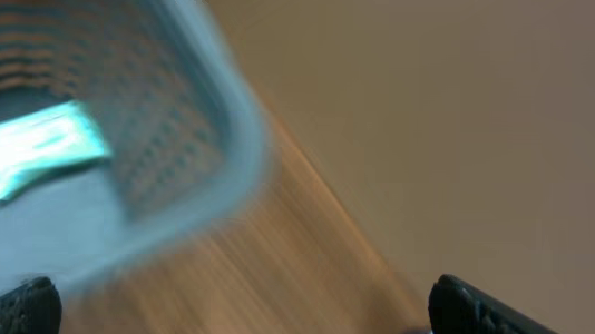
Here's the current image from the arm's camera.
**Question:** From the fingertips, how would one move along the gripper's axes to arrive at the grey basket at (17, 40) in centimeters?
**Answer:** left by 23.9 centimetres, up by 2.9 centimetres, forward by 32.3 centimetres

**Question:** Side offset from my fingertips to the teal packet in centimeters?
**Answer:** left by 23.9 centimetres

**Question:** Please tell me the depth of the teal packet as seen from the camera. In centimeters, please.
**Answer:** 39.1 centimetres

